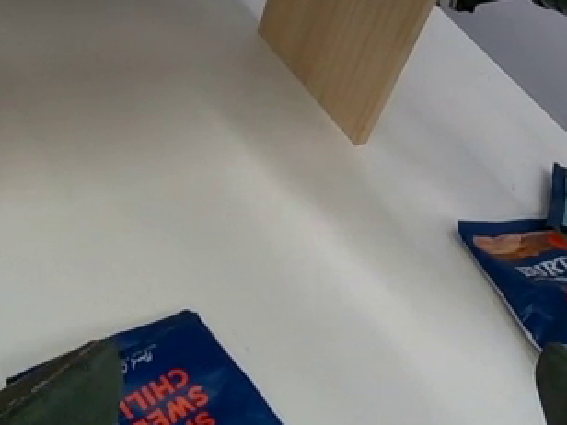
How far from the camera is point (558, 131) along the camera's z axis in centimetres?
90.2

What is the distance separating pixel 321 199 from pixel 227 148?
0.323ft

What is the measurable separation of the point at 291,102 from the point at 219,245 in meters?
0.231

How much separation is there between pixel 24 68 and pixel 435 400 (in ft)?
1.493

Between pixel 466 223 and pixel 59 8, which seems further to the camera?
pixel 59 8

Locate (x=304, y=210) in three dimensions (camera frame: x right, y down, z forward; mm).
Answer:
(20, -1, 641)

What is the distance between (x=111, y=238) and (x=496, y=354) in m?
0.326

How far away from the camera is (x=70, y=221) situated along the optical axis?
0.553 metres

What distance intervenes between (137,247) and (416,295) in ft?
0.774

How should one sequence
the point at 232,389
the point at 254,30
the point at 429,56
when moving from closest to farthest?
1. the point at 232,389
2. the point at 254,30
3. the point at 429,56

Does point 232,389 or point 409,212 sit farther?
point 409,212

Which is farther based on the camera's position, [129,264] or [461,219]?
[461,219]

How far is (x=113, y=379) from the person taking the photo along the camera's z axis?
0.469ft

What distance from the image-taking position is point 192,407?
1.457 feet

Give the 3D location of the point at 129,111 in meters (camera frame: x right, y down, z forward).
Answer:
(-0.137, -0.090, 0.666)

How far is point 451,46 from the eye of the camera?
3.175ft

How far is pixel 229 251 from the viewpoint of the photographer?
0.579m

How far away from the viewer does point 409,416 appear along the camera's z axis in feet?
1.690

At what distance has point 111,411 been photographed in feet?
0.469

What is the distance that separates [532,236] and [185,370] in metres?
0.400

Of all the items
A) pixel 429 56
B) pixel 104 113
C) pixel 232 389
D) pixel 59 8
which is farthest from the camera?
pixel 429 56

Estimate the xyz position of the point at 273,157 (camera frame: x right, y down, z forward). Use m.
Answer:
(-0.008, -0.051, 0.682)

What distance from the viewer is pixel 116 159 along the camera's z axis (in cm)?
61.8
